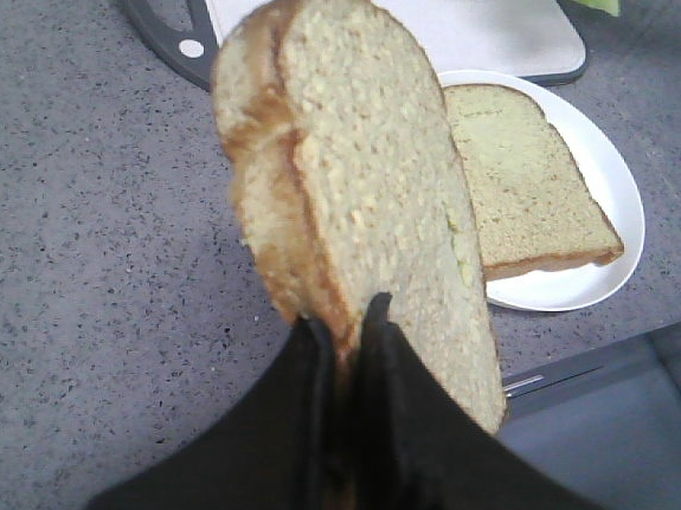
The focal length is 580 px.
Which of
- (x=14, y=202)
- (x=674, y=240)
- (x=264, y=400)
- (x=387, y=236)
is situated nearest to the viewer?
(x=264, y=400)

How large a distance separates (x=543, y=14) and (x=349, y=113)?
423mm

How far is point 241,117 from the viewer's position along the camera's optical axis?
0.12 metres

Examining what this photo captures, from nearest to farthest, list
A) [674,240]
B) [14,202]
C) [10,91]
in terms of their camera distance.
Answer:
1. [14,202]
2. [10,91]
3. [674,240]

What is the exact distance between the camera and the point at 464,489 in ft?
0.21

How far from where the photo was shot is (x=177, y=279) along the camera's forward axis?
30.7 centimetres

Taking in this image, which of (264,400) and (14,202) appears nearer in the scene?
(264,400)

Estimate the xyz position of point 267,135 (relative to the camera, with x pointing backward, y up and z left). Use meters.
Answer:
(-0.116, 0.024, 0.015)

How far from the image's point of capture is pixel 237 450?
7.2 centimetres

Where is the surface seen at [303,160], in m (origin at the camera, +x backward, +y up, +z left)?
(-0.114, 0.019, 0.007)

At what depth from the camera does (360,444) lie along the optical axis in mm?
107

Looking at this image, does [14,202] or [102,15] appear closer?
[14,202]

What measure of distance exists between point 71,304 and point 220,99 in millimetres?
207

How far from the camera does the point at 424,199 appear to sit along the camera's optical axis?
164 mm

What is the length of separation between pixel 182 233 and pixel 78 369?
85mm

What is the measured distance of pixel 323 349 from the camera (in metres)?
0.11

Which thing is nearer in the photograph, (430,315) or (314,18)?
(314,18)

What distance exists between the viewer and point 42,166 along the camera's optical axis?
1.044ft

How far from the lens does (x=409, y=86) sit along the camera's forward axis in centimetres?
16.5

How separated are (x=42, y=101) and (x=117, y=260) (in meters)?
0.11

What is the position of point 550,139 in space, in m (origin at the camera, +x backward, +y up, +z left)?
(-0.387, 0.078, -0.141)

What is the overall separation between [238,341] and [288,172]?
7.88 inches

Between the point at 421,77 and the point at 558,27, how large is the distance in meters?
0.37
